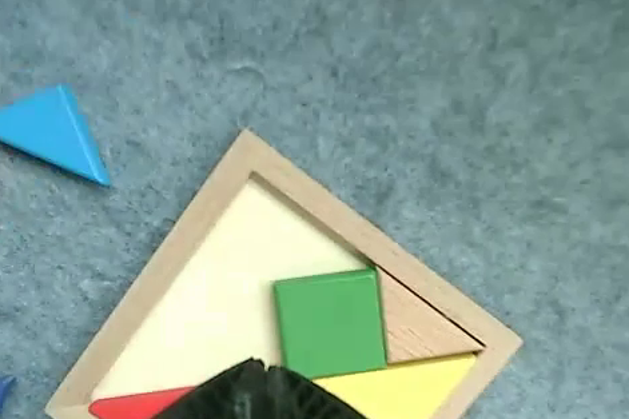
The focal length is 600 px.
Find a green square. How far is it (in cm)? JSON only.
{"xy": [330, 324], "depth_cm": 20.5}
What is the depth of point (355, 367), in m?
0.208
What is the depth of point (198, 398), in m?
0.111
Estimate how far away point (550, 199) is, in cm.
20.9
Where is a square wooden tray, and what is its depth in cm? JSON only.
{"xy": [159, 279], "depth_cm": 20.4}
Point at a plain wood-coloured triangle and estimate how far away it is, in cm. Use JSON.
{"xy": [424, 324], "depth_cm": 20.7}
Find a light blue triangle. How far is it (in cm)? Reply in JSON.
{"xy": [44, 131], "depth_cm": 19.3}
